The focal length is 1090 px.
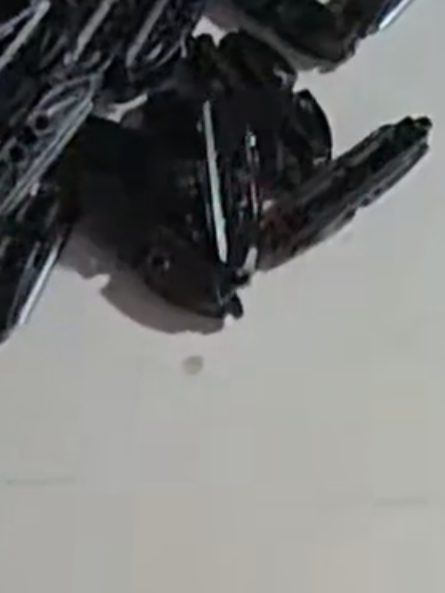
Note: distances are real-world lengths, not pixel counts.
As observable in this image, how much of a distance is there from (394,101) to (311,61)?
0.040m

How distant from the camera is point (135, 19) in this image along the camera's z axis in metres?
0.455

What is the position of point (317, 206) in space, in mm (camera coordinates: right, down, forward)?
(37, -35, 419)

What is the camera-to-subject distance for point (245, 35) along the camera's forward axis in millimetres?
457

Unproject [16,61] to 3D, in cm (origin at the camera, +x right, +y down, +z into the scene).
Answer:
(-8.0, -9.2, 43.1)

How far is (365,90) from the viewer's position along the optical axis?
1.454 feet

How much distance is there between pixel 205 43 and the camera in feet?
1.490

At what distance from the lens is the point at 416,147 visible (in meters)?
0.428

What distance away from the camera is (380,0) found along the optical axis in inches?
18.24

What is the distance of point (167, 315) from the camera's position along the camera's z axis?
1.336 ft

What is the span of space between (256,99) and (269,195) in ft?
0.154

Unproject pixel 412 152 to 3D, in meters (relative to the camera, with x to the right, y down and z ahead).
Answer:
(0.076, -0.058, 0.428)

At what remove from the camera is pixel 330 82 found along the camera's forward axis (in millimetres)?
445

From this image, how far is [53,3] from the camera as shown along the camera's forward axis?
44.9 cm

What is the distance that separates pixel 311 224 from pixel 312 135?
39 mm

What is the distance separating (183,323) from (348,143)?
0.097 m
